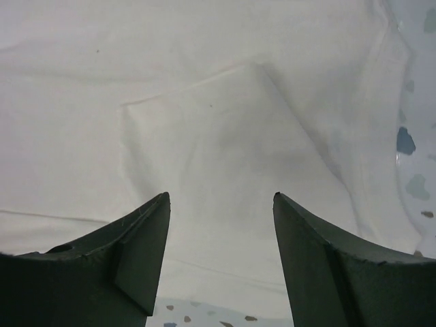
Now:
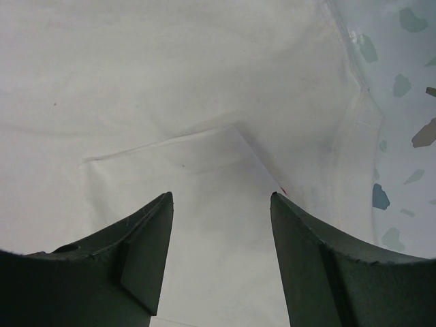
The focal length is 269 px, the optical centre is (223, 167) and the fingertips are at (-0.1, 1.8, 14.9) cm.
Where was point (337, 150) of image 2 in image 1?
[362, 90]
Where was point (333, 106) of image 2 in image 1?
[359, 42]
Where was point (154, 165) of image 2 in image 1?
[184, 107]
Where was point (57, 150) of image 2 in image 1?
[97, 95]
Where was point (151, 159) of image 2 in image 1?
[181, 102]
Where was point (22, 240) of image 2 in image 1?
[65, 182]
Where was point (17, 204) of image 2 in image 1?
[62, 147]
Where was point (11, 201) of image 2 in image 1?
[57, 144]
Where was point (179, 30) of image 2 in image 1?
out of view
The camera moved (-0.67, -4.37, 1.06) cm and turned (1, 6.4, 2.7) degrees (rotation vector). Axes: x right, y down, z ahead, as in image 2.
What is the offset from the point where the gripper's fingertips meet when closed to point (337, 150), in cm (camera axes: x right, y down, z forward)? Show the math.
Match in image 1: (362, 90)
Lens distortion: small
Without the rotation = (362, 90) rotated by (-1, -6.4, -2.7) degrees = (322, 93)
Shift in y = 93 - 150 = -57 px
Pixels from centre = 93 - 167 = -74 px
Depth = (focal length * move down - pixels from centre * move ahead) / shift = (269 * (-4.37) - (-74) * 1.06) / (-57) = (-1175.53 - (-78.44)) / (-57) = -1097.09 / (-57) = 19.2 cm
Right of the camera = (x - centre x) * depth / focal length = (337 - 223) * 19.2 / 269 = 8.1 cm
Down from the camera = (y - centre y) * depth / focal length = (150 - 167) * 19.2 / 269 = -1.2 cm
From the fingertips = (right, down, depth) - fingertips = (8.1, -1.2, 19.2) - (-0.1, 1.8, 14.9) = (8.2, -3.0, 4.3) cm
Between the fingers? no
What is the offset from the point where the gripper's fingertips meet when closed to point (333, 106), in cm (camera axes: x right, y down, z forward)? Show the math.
Match in image 1: (359, 42)
Lens distortion: small
Without the rotation = (359, 42) rotated by (-1, -6.4, -2.7) degrees = (317, 48)
Shift in y = 48 - 106 = -58 px
Pixels from centre = 48 - 167 = -119 px
Depth = (focal length * move down - pixels from centre * move ahead) / shift = (269 * (-4.37) - (-119) * 1.06) / (-58) = (-1175.53 - (-126.14)) / (-58) = -1049.39 / (-58) = 18.1 cm
Right of the camera = (x - centre x) * depth / focal length = (333 - 223) * 18.1 / 269 = 7.4 cm
Down from the camera = (y - centre y) * depth / focal length = (106 - 167) * 18.1 / 269 = -4.1 cm
From the fingertips = (right, down, depth) - fingertips = (7.4, -4.1, 18.1) - (-0.1, 1.8, 14.9) = (7.5, -5.9, 3.2) cm
Between the fingers? no
